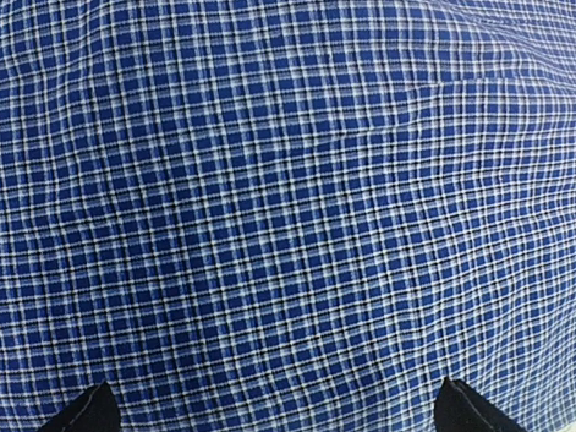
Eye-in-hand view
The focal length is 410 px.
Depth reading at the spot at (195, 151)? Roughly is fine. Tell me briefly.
12 cm.
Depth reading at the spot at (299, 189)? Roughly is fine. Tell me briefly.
13 cm.
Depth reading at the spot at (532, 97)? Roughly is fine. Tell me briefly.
14 cm.
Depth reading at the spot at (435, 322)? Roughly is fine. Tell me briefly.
14 cm.
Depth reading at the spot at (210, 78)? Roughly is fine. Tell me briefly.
12 cm.
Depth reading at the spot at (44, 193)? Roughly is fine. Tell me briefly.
11 cm.
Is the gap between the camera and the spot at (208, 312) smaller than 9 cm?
no
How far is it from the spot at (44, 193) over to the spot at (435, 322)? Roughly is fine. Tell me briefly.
They're about 14 cm apart.
